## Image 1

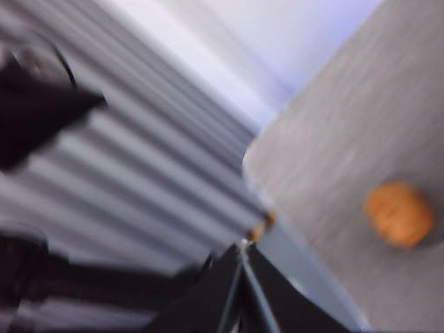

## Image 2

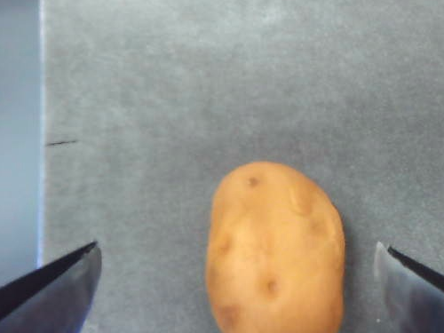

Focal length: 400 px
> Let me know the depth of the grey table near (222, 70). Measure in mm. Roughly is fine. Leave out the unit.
254
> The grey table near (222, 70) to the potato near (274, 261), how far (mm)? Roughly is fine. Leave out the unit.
143
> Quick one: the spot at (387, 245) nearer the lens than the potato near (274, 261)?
Nope
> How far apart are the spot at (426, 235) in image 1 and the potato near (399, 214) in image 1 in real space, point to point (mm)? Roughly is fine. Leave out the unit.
52
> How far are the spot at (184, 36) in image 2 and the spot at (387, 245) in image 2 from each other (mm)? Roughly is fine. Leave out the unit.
180
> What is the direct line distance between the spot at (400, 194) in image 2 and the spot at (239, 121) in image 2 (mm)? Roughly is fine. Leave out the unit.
100
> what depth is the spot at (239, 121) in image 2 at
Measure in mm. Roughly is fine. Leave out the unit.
239
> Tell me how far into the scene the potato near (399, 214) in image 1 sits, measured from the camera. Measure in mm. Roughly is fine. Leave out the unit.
442
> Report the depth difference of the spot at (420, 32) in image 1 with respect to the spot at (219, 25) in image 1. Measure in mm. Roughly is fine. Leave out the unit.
-688
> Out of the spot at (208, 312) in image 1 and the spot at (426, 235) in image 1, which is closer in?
spot at (208, 312) in image 1
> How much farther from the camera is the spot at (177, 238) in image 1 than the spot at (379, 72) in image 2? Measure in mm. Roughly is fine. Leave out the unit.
1458
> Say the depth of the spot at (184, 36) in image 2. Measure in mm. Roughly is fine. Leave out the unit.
267
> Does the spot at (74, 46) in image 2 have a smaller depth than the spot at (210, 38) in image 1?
Yep
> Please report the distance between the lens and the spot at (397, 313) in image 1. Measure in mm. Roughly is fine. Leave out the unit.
434
